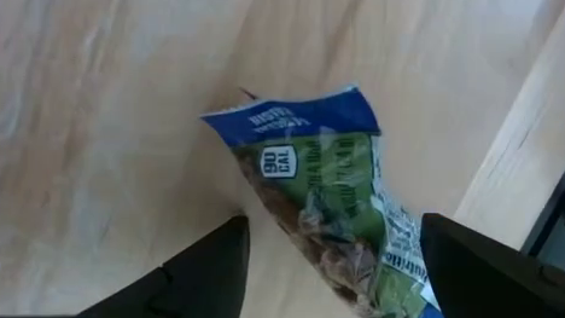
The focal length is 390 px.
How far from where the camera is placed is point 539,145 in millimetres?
148

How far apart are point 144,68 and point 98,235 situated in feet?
0.148

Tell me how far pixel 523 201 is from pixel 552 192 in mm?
16

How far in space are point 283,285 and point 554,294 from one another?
0.270 feet

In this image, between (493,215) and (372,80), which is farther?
(493,215)

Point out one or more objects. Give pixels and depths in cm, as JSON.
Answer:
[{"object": "shiny blue-and-green foil wrapper", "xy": [336, 221], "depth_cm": 9.7}]

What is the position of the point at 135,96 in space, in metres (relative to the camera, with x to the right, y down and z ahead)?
(-0.036, -0.015, 0.096)

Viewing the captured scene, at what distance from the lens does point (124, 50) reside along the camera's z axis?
92 mm

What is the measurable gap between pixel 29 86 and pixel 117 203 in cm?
3.4

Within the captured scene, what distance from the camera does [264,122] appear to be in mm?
91

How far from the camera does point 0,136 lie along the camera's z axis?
0.294 feet

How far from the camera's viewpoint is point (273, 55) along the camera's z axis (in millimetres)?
104

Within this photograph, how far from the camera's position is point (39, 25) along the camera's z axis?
0.086 m

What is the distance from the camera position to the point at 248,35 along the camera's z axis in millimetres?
101

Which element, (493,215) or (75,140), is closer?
(75,140)

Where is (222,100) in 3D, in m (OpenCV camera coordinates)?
(-0.016, -0.015, 0.104)

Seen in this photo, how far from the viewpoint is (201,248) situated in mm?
84

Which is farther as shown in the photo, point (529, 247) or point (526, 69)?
point (529, 247)
